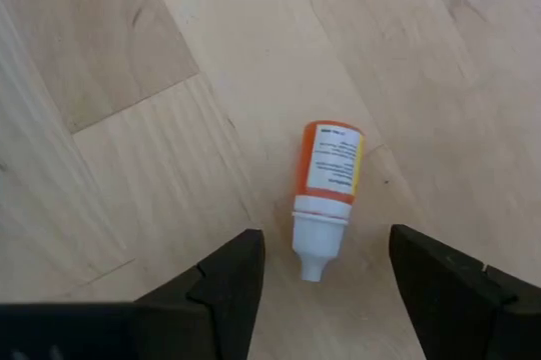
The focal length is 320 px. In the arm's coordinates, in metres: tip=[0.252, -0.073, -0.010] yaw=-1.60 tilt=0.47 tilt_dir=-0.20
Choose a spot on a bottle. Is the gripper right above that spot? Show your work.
Bottle: pixel (332, 139)
Going straight down, the gripper lands at: (328, 236)
Error right in the image ≈ -0.002 m
Error up in the image ≈ 0.029 m
Image right, in the arm's axes = (cos(yaw), sin(yaw)) = (cos(-1.60), sin(-1.60)) = (-0.029, -1.000)
Image up, in the arm's axes = (-sin(yaw), cos(yaw)) = (1.000, -0.029)
Move = error right × image right + error up × image up = -0.002 × (-0.029, -1.000) + 0.029 × (1.000, -0.029) = (0.029, 0.001) m
New position = tip + move = (0.252, -0.073) + (0.029, 0.001) = (0.281, -0.072) m
Length of the move = √(0.029² + 0.001²) = 0.029 m
Lined up (within 0.02 m)? 0.029 ≥ 0.02, so no
